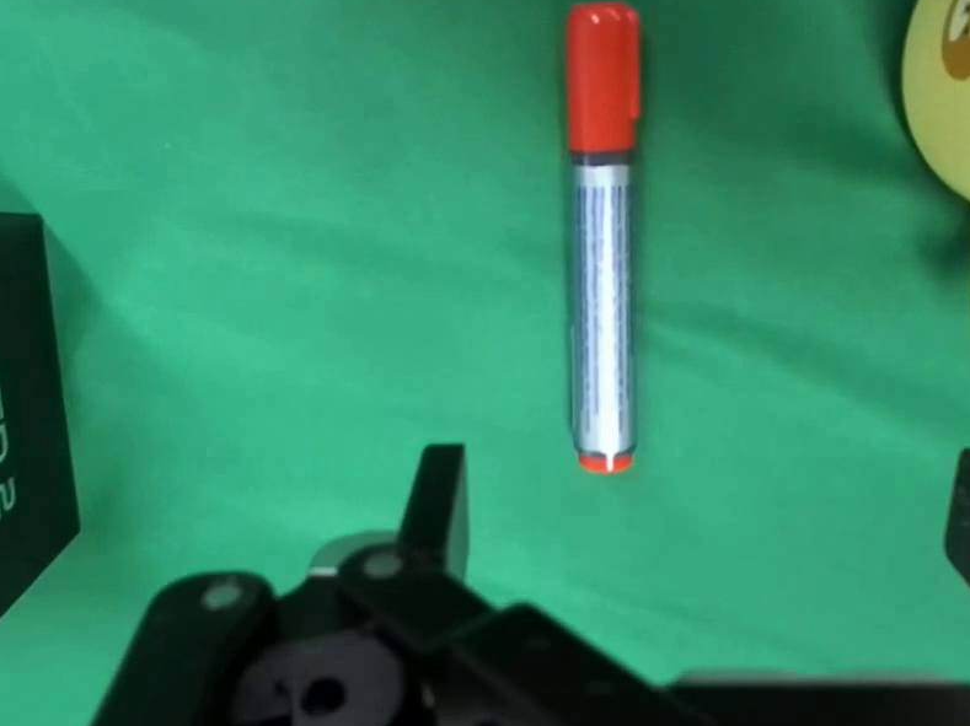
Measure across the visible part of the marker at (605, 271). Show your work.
True size ≈ 12.9 cm
Endpoints: (602, 4), (609, 473)
Size in the image = sqrt((609 - 602)^2 + (473 - 4)^2) = 469 px
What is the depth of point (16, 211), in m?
0.25
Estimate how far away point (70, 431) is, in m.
0.27
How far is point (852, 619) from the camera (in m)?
0.31
